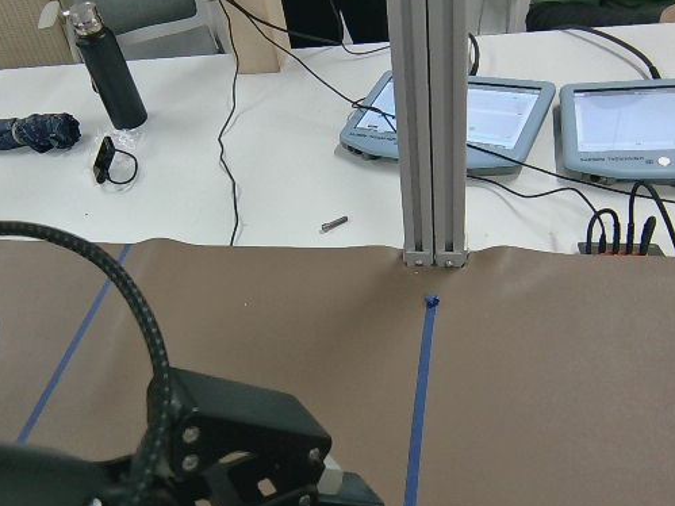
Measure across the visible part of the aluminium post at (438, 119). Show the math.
Actual size ≈ 6.1 cm
Opposite edges: (397, 119), (467, 119)
Size in the image = 467 − 397 = 70 px
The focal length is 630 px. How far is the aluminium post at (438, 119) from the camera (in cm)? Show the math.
Distance = focal length × actual size / size in the image = 630 × 6.1 / 70 = 54.9 cm
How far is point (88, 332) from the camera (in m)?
0.734
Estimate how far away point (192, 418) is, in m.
0.210
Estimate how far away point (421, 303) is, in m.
0.668
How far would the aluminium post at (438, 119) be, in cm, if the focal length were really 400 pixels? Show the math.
Distance = focal length × actual size / size in the image = 400 × 6.1 / 70 = 34.9 cm
